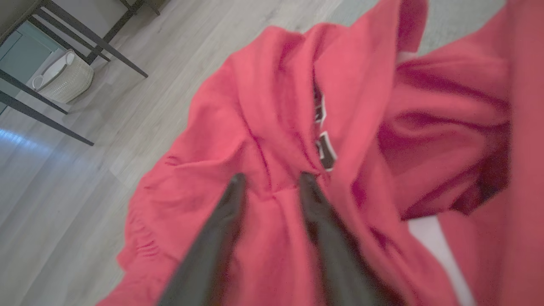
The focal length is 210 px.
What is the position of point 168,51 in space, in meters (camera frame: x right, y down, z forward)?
(-0.577, -0.619, 1.133)

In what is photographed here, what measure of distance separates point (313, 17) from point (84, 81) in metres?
1.50

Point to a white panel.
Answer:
(439, 246)

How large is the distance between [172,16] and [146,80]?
55.9cm

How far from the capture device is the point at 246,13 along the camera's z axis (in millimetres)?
988

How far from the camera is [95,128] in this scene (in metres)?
1.11

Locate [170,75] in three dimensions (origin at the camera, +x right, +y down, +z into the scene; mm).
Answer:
(-508, -441, 1027)

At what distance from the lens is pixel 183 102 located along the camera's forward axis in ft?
2.94

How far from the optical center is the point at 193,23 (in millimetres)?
1166

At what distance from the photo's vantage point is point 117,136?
3.268 ft

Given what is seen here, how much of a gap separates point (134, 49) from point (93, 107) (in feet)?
1.51

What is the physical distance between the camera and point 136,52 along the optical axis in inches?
50.92

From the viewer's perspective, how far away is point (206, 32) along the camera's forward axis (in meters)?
1.07

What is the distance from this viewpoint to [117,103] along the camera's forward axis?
1.12 metres
